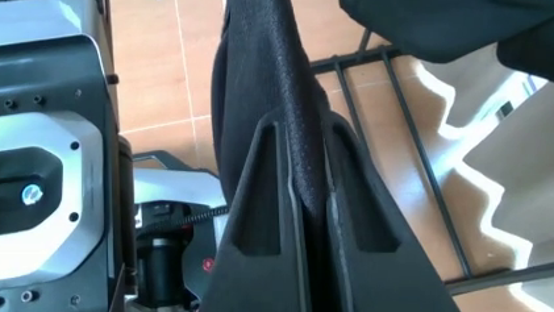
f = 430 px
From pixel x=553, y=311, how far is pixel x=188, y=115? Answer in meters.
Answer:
Around 1.13 m.
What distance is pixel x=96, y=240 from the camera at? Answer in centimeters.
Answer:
35 cm or so.
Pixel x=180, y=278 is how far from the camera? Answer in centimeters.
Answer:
Roughly 104 cm.
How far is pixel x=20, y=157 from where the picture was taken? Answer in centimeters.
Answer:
Its depth is about 36 cm.
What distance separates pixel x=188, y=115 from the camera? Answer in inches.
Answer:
That's 52 in.
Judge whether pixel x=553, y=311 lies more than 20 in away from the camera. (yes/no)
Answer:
yes
